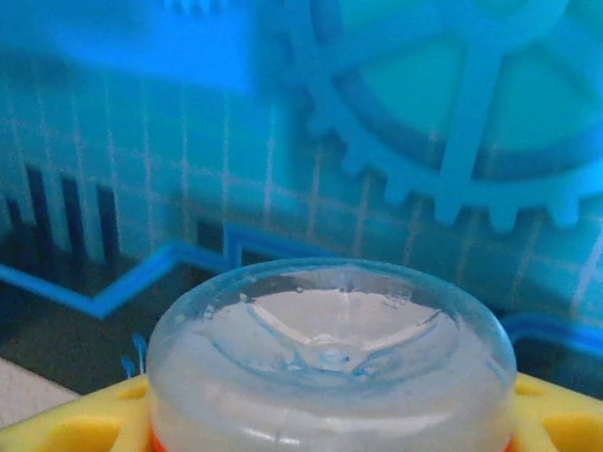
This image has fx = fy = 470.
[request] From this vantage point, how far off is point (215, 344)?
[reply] About 74 mm from the camera.
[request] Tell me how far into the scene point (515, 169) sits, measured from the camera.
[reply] 282 mm, roughly.
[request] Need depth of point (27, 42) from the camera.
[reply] Maybe 398 mm.
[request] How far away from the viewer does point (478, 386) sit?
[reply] 67 mm from the camera.
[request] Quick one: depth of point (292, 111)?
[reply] Point (292, 111) sits about 326 mm away.
